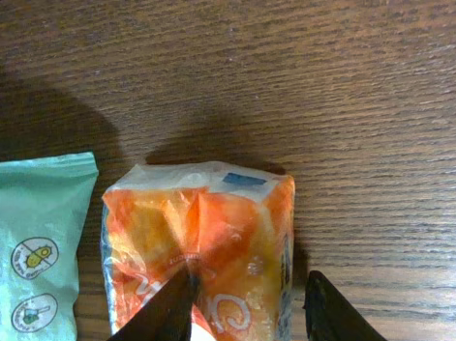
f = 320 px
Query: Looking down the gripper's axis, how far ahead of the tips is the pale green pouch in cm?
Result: Roughly 0.9 cm.
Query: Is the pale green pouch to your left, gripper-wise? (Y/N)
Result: Y.
